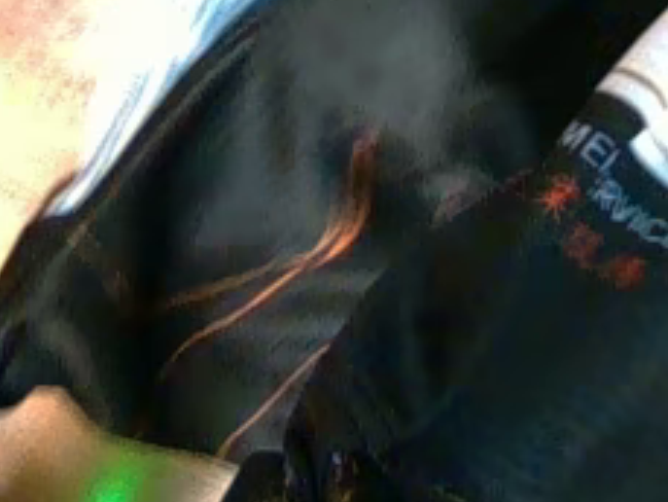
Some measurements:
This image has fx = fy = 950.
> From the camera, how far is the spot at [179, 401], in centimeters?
I'd say 18.9 centimeters.
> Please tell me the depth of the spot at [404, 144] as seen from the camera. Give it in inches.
Roughly 6.0 inches.
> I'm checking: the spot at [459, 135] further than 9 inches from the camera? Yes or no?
No.
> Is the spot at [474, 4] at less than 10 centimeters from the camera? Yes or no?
No.
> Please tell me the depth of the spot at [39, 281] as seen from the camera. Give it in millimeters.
Depth: 176 millimeters.
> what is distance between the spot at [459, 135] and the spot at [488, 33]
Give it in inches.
I'd say 0.7 inches.
